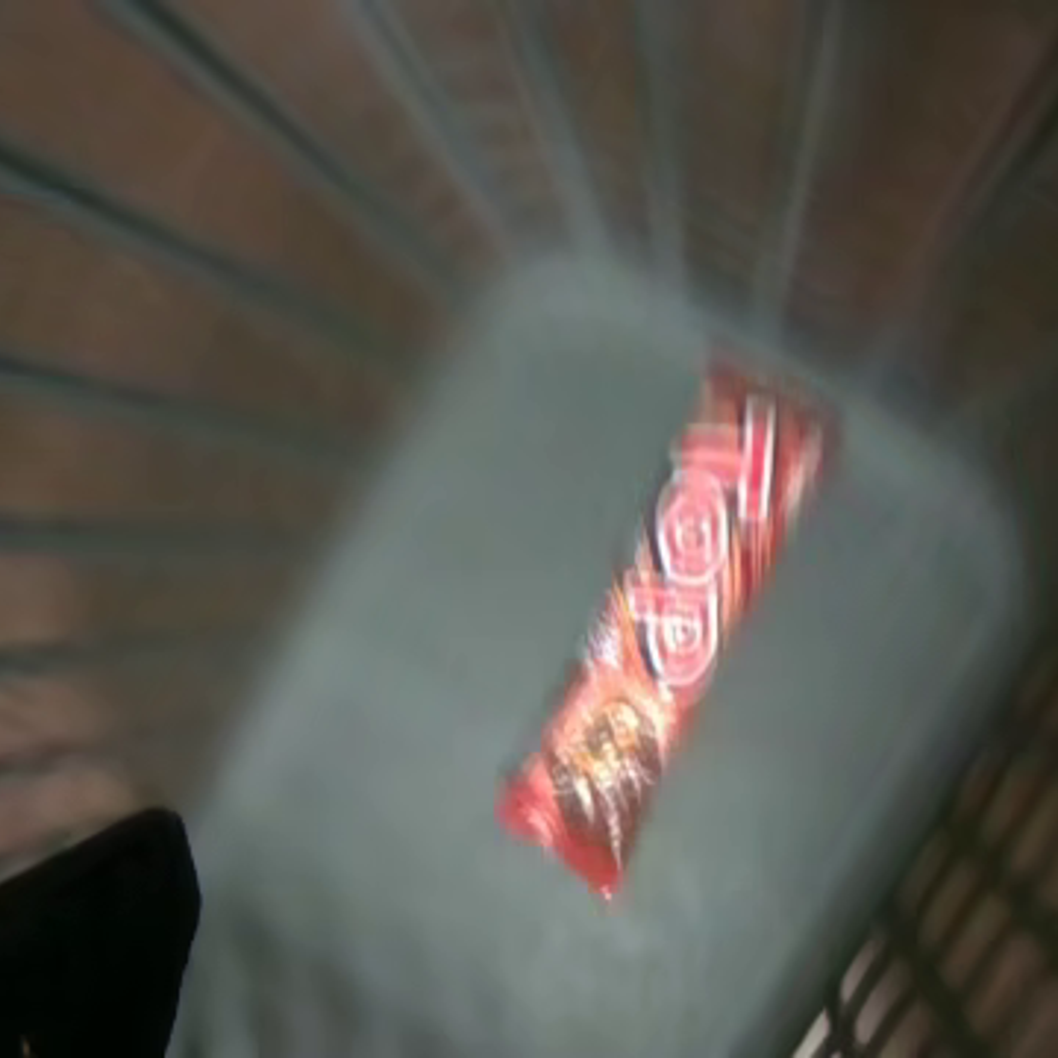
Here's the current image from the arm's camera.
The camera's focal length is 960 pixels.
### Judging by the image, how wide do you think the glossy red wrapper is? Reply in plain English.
The glossy red wrapper: about 0.045 meters.

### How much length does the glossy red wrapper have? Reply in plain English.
I make the glossy red wrapper about 0.188 meters.

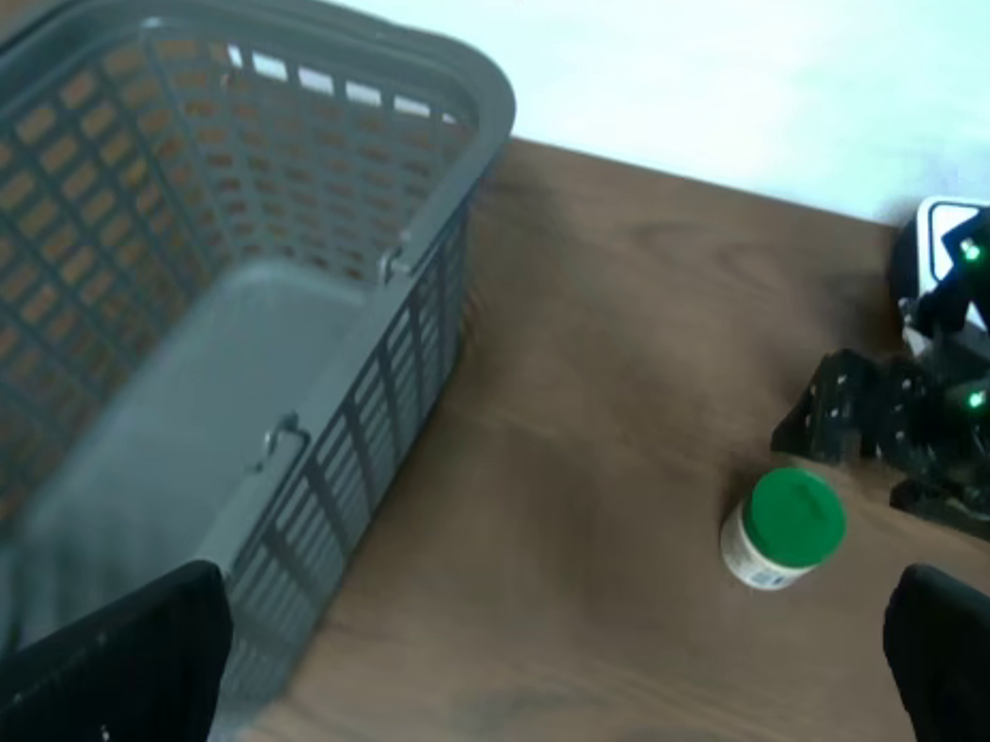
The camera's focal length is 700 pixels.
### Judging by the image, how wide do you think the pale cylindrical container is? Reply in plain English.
The pale cylindrical container: about 0.061 meters.

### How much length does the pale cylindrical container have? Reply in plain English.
I make the pale cylindrical container about 0.095 meters.

